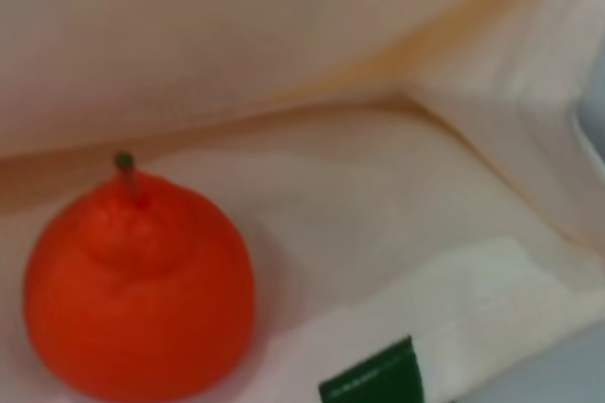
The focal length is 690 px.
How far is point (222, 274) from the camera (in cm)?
26.6
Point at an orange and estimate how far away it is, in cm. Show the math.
Position in the image: (138, 292)
Endpoints: (59, 214), (221, 377)
Size in the image = √((221 − 59)² + (377 − 214)²) = 230 px
True size ≈ 8.6 cm
Depth = focal length × true size / size in the image = 690 × 8.6 / 230 = 25.8 cm
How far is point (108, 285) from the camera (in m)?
0.247
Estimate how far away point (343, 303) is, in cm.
29.8
